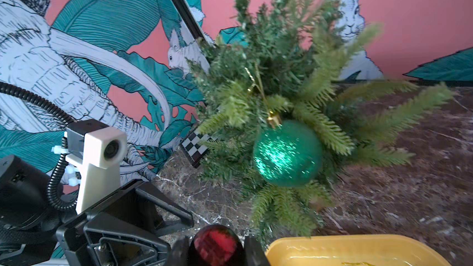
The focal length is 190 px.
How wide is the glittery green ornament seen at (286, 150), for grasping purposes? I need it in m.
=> 0.053 m.
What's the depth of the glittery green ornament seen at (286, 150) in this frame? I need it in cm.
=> 14.4 cm.
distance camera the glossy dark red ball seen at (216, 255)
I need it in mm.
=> 82 mm.
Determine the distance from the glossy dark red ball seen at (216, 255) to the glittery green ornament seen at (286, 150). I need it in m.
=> 0.093 m.
